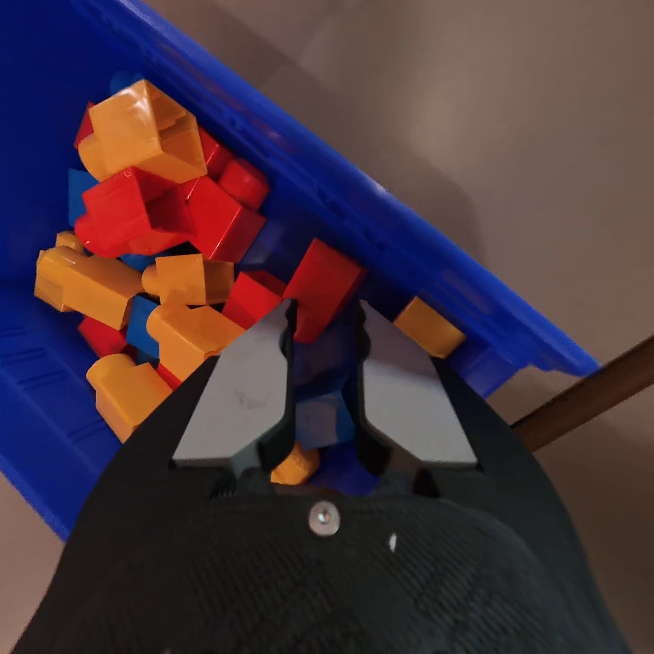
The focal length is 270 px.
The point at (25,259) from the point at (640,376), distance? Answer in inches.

15.8 in.

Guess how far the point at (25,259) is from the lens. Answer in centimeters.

20.3 cm.

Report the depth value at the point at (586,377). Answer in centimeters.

15.3 cm.

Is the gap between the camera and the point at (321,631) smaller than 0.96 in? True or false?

False.

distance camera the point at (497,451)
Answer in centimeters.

6.5 cm.

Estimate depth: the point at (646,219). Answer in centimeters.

13.4 cm.

